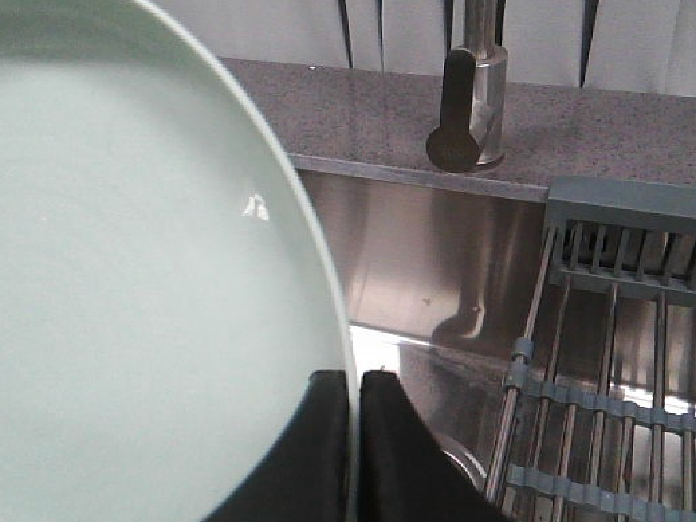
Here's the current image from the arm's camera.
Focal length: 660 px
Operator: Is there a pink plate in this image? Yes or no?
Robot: No
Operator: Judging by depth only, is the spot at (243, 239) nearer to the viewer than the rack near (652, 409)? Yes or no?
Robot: Yes
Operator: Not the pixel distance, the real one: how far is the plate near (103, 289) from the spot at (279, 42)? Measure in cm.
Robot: 63.7 cm
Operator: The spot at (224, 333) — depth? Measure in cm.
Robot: 15.1 cm
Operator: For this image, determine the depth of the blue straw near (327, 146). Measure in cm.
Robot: Not visible
